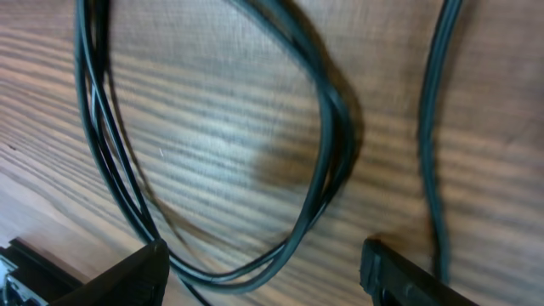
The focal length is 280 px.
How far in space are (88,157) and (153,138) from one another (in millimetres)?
64

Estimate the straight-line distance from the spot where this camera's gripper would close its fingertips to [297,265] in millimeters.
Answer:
28

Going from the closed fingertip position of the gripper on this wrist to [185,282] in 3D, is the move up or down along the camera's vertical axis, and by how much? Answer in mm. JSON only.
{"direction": "down", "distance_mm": 45}

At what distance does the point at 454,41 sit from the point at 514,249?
5.8 cm

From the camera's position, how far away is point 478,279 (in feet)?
0.27

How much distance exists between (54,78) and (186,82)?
0.09 meters

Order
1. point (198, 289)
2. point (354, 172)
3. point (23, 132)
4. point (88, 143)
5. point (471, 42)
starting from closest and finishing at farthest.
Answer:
1. point (471, 42)
2. point (354, 172)
3. point (88, 143)
4. point (198, 289)
5. point (23, 132)

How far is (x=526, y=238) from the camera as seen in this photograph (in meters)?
0.07

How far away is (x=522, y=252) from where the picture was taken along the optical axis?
0.07m

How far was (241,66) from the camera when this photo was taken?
89mm

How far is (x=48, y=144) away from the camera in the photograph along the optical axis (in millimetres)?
176

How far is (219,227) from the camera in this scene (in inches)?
5.10

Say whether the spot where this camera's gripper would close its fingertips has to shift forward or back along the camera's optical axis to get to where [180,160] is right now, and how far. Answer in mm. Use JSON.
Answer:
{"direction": "forward", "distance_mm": 27}

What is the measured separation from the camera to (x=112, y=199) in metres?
0.17

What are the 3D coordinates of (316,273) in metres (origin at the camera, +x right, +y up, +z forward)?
(0.019, -0.050, 0.113)

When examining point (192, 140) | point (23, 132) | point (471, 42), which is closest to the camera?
point (471, 42)

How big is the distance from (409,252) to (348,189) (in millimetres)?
28

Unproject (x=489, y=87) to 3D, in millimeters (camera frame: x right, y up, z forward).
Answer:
(50, 15, 62)

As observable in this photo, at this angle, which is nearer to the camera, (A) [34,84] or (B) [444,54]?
(B) [444,54]

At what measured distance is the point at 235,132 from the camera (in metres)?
0.10

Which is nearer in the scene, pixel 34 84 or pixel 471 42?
pixel 471 42

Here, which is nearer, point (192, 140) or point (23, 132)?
point (192, 140)

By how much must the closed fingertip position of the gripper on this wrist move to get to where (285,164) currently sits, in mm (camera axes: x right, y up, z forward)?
(6, 31, 2)

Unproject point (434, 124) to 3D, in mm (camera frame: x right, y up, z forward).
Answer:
(42, 7, 70)

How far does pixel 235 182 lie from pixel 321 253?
0.04m

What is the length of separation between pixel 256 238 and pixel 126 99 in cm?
8.4

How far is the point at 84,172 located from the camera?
169 millimetres
